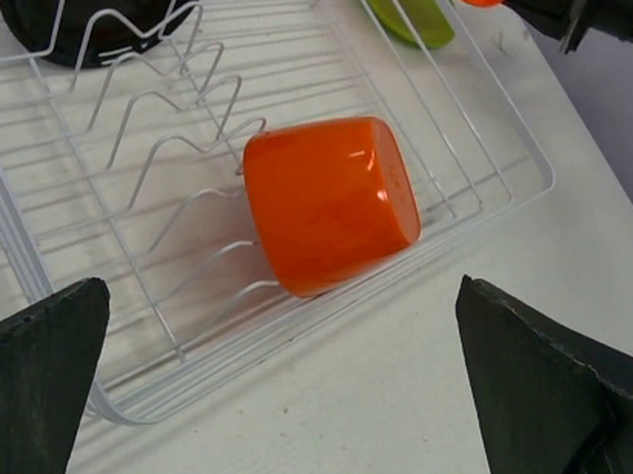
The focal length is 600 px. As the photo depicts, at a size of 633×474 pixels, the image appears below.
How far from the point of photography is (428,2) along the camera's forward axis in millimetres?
700

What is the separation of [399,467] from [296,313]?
13.5 centimetres

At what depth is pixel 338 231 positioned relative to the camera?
342mm

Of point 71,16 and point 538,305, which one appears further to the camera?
point 538,305

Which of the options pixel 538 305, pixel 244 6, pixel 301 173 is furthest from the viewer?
pixel 538 305

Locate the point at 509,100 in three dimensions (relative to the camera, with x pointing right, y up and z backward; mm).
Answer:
(229, 163, -713)

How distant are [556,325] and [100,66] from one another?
0.402 m

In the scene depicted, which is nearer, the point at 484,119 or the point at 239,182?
the point at 239,182

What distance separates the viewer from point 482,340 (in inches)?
5.06

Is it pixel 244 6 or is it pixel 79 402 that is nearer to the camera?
pixel 79 402

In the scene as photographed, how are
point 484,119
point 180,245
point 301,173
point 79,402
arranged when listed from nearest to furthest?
point 79,402 < point 301,173 < point 180,245 < point 484,119

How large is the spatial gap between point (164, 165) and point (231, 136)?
65mm

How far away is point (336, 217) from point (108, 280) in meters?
0.152

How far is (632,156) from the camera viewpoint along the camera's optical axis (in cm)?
83.0

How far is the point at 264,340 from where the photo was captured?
0.422 metres

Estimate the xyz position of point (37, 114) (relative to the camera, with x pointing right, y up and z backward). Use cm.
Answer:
(-18.5, 8.1, -39.2)

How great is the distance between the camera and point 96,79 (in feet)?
1.400

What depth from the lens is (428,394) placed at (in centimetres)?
48.5

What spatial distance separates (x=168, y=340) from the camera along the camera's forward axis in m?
0.384

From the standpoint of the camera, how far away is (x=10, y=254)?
348 millimetres

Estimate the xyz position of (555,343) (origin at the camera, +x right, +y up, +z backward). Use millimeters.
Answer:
(39, -17, -98)

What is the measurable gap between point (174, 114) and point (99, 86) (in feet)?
0.189
